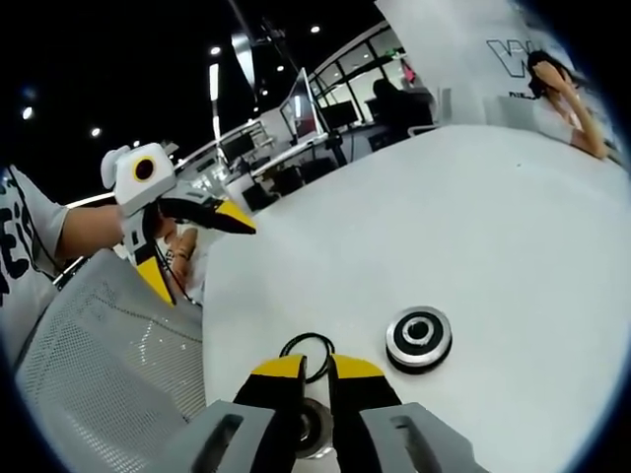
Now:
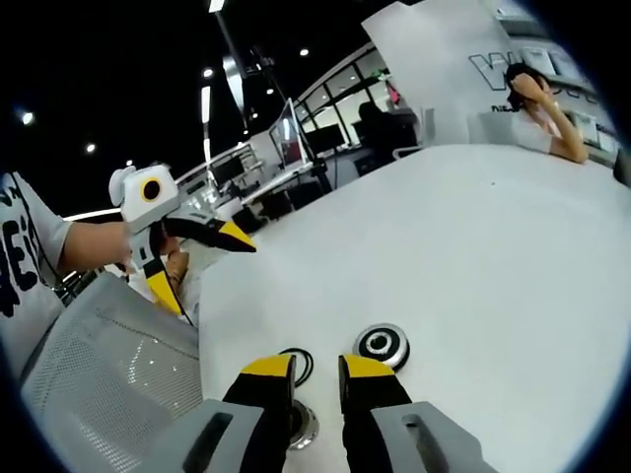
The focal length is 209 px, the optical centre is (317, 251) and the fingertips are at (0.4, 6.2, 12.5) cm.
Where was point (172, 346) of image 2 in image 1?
[173, 329]
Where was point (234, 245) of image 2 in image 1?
[232, 226]
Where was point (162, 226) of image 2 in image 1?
[157, 207]
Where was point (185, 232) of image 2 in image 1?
[182, 212]
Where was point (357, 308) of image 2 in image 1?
[371, 292]
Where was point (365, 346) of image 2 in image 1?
[401, 334]
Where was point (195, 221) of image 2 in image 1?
[192, 200]
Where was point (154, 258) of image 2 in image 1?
[146, 243]
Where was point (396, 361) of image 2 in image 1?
[438, 353]
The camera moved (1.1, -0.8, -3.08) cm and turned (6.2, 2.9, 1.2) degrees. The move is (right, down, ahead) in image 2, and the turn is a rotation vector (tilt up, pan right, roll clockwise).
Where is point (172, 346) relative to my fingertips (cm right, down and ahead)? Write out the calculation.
Same point in image 1: (173, 329)
Lens distortion: too large to triangulate
Estimated depth ≈ 21.3 cm
Right of the camera ≈ -19.9 cm
Down from the camera ≈ 13.0 cm
From the fingertips = (right, down, depth) - fingertips = (-19.9, 13.0, 21.3) - (0.4, 6.2, 12.5) = (-20.3, 6.8, 8.8) cm
If I closed now, would that point be between the fingertips? no
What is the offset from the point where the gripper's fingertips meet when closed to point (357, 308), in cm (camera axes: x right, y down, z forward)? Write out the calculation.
Same point in image 1: (371, 292)
Lens distortion: small
With the camera's turn undone = (371, 292) rotated by (-6.2, -2.9, -1.2) degrees = (362, 314)
Parallax in y = 314 - 308 = 6 px, too small to triangulate
Estimated depth ≈ 20.3 cm
Right of the camera ≈ 4.1 cm
Down from the camera ≈ 5.8 cm
From the fingertips = (right, down, depth) - fingertips = (4.1, 5.8, 20.3) - (0.4, 6.2, 12.5) = (3.7, -0.4, 7.8) cm
If I closed now, would that point be between the fingertips? no
